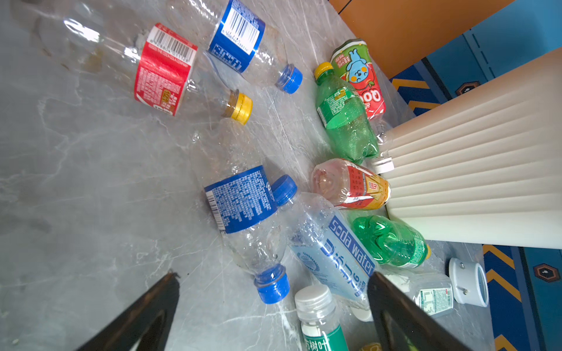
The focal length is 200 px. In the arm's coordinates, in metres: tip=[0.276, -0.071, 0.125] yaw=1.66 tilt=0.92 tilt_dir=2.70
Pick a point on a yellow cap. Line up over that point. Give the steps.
Yellow cap: pixel (325, 66)
Spot straight below the gripper: (205, 261)
Gap right in the image ~ 0.153 m
Gap up in the image ~ 0.261 m
Image right, in the arm's axes = (cos(yaw), sin(yaw)) = (cos(1.66), sin(1.66)) = (-0.089, 0.996)
Image up, in the arm's axes = (-sin(yaw), cos(yaw)) = (-0.996, -0.089)
Move = gap right * image right + gap up * image up = 0.153 * (-0.089, 0.996) + 0.261 * (-0.996, -0.089) = (-0.274, 0.129) m
Goal = tip + move = (0.276, -0.071) + (-0.274, 0.129) = (0.002, 0.058) m
Distance to move = sqrt((-0.274)**2 + 0.129**2) = 0.303 m
Lined up already (within 0.02 m)? 0.303 >= 0.02, so no
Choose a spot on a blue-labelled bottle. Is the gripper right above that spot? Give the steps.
Blue-labelled bottle: pixel (227, 161)
Spot straight below the gripper: (205, 261)
Gap right in the image ~ -0.005 m (as if seen from straight overhead; perspective puts the point's pixel right of the landing spot)
Gap up in the image ~ 0.075 m
Image right, in the arm's axes = (cos(yaw), sin(yaw)) = (cos(1.66), sin(1.66)) = (-0.089, 0.996)
Image up, in the arm's axes = (-sin(yaw), cos(yaw)) = (-0.996, -0.089)
Move = gap right * image right + gap up * image up = -0.005 * (-0.089, 0.996) + 0.075 * (-0.996, -0.089) = (-0.074, -0.012) m
Goal = tip + move = (0.276, -0.071) + (-0.074, -0.012) = (0.202, -0.083) m
Distance to move = sqrt((-0.074)**2 + (-0.012)**2) = 0.075 m
Lined up (within 0.02 m)? 0.075 >= 0.02, so no
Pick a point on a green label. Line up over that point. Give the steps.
Green label: pixel (330, 107)
Spot straight below the gripper: (205, 261)
Gap right in the image ~ 0.151 m
Gap up in the image ~ 0.188 m
Image right, in the arm's axes = (cos(yaw), sin(yaw)) = (cos(1.66), sin(1.66)) = (-0.089, 0.996)
Image up, in the arm's axes = (-sin(yaw), cos(yaw)) = (-0.996, -0.089)
Move = gap right * image right + gap up * image up = 0.151 * (-0.089, 0.996) + 0.188 * (-0.996, -0.089) = (-0.201, 0.134) m
Goal = tip + move = (0.276, -0.071) + (-0.201, 0.134) = (0.075, 0.063) m
Distance to move = sqrt((-0.201)**2 + 0.134**2) = 0.242 m
Lined up already (within 0.02 m)? 0.242 >= 0.02, so no
